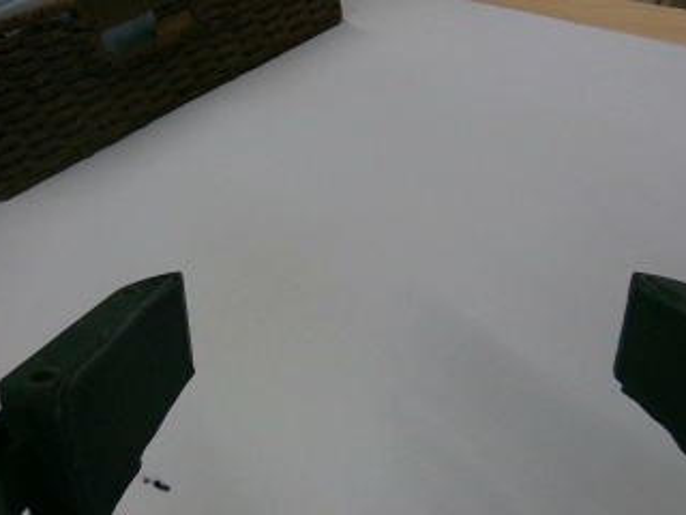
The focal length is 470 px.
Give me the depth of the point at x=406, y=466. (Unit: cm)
18.6
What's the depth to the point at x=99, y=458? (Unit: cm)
6.6
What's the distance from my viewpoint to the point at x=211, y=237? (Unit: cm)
30.6
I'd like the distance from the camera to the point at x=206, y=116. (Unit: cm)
41.5
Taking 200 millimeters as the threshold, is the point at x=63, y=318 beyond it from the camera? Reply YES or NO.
YES
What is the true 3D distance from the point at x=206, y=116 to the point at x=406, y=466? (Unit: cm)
34.2
